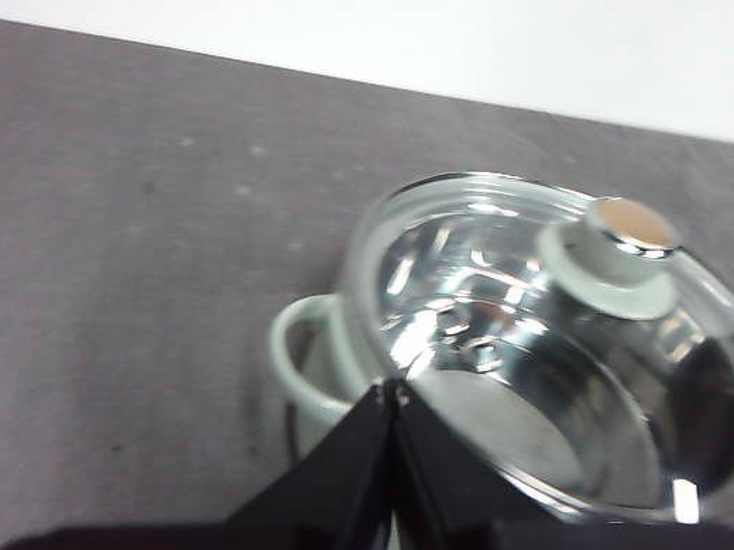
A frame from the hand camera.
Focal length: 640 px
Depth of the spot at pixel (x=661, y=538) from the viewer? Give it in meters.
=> Roughly 0.054 meters.
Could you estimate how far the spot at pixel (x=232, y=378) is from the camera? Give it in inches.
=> I'd say 16.1 inches.
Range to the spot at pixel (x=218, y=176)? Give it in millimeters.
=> It's about 567 millimeters away.
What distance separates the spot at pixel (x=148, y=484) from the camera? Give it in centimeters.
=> I'd estimate 34.6 centimeters.
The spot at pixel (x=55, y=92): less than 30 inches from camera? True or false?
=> true
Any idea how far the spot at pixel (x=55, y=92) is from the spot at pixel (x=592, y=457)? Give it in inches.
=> Close to 21.8 inches.
